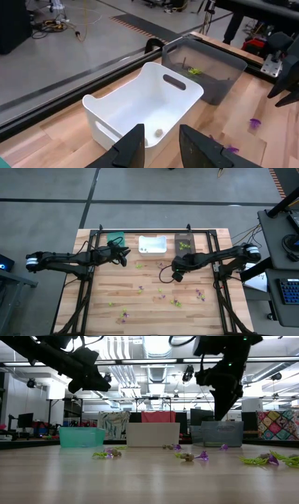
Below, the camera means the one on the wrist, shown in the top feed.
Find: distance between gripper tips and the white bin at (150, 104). 295 millimetres from the fingertips.
